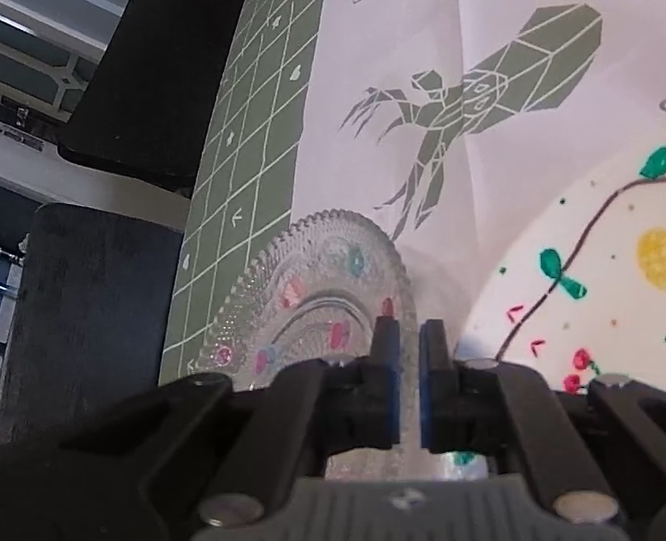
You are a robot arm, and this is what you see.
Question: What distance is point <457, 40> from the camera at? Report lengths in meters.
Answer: approx. 0.245 m

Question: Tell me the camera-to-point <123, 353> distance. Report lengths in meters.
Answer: approx. 0.500 m

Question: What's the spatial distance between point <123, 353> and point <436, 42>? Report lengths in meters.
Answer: approx. 0.376 m

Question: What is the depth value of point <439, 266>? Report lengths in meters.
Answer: approx. 0.213 m

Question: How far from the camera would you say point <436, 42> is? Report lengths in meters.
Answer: approx. 0.260 m

